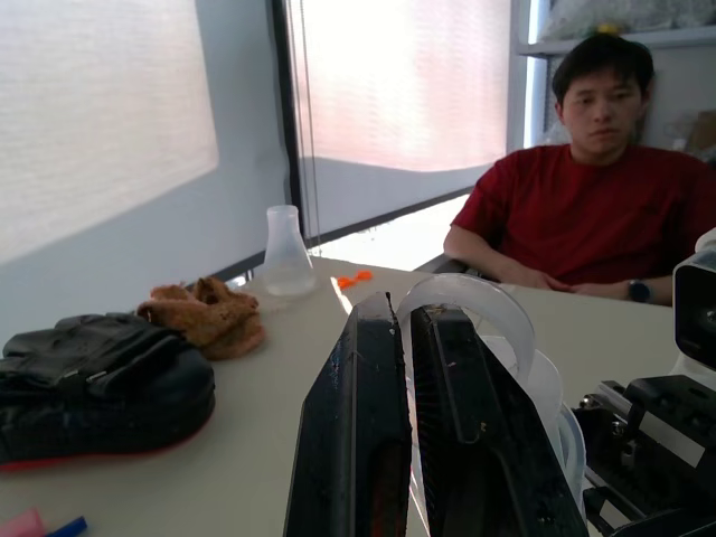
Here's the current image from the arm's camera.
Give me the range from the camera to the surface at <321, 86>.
That's 1.06 m.
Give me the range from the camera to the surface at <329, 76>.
That's 1.07 m.
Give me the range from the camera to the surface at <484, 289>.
That's 0.11 m.
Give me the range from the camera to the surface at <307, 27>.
That's 0.99 m.
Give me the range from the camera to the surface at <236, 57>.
That's 0.89 m.
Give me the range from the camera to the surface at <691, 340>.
That's 0.16 m.
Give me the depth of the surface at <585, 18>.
It's about 1.48 m away.
